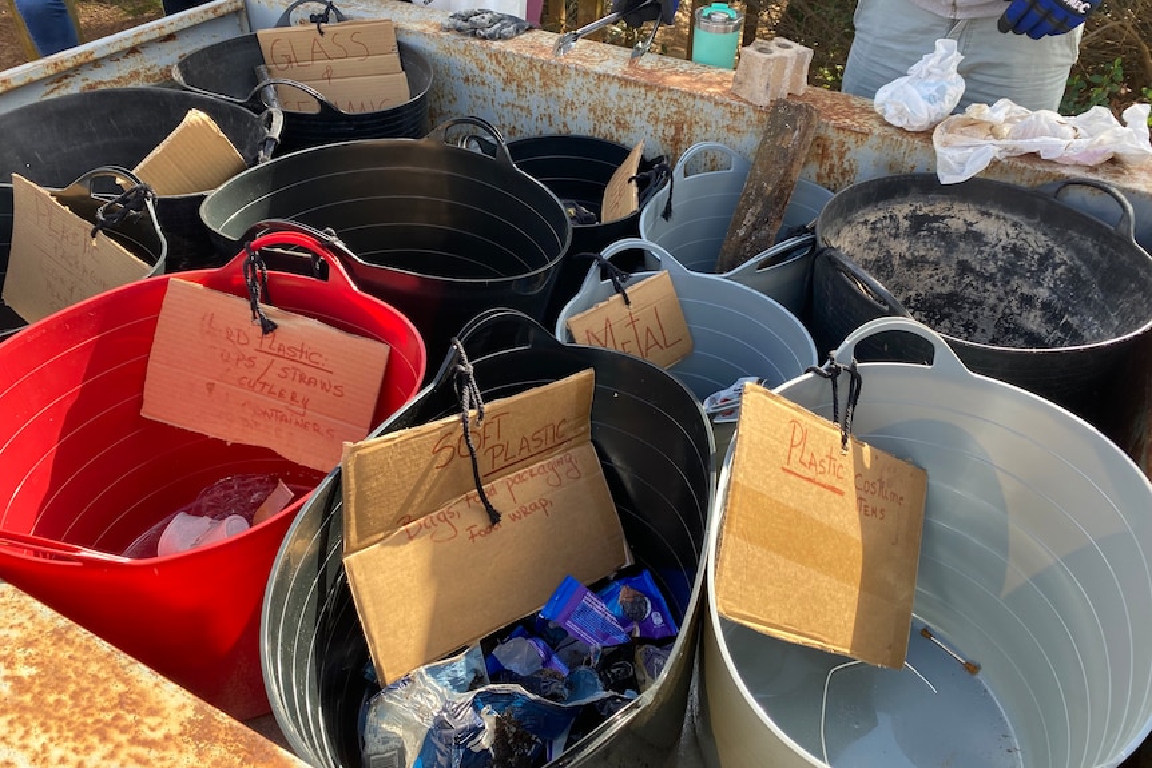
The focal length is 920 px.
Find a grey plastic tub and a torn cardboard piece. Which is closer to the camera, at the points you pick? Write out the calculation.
Grey plastic tub: pixel (711, 323), depth ≈ 128.6 cm
Torn cardboard piece: pixel (455, 536), depth ≈ 96.0 cm
Comparison: 96.0 < 128.6
Closer to the camera: torn cardboard piece
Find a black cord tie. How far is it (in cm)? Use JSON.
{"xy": [465, 409], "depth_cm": 85.4}
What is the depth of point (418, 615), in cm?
93.7
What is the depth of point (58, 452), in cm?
105.1
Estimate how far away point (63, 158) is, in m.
1.418
